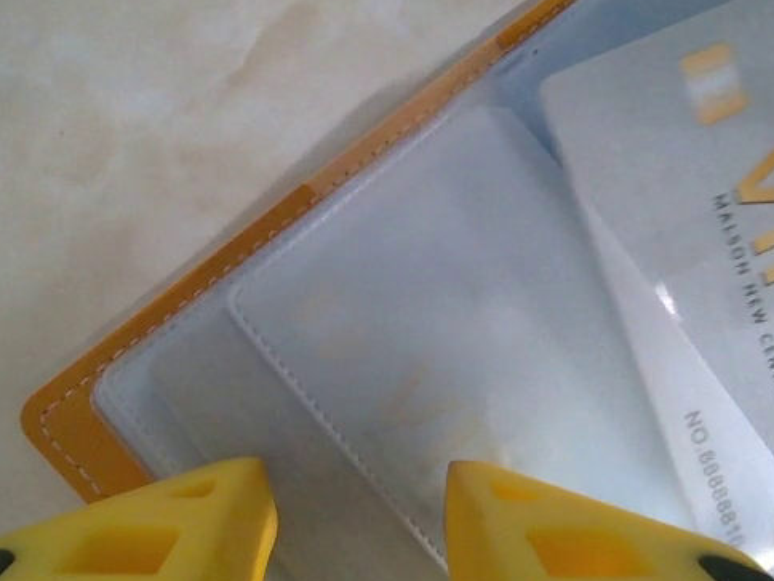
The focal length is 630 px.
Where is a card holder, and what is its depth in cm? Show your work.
Location: (203, 376)
Opposite edges: (357, 144), (646, 511)
Apparent size = √((646 - 357)² + (511 - 144)²) = 467 px
Actual size ≈ 7.9 cm
Distance = focal length · actual size / apparent size = 630 · 7.9 / 467 = 10.7 cm
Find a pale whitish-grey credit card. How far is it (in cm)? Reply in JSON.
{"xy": [715, 135], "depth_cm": 10.1}
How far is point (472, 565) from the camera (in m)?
0.077
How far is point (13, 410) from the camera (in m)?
0.096
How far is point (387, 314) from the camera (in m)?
0.102
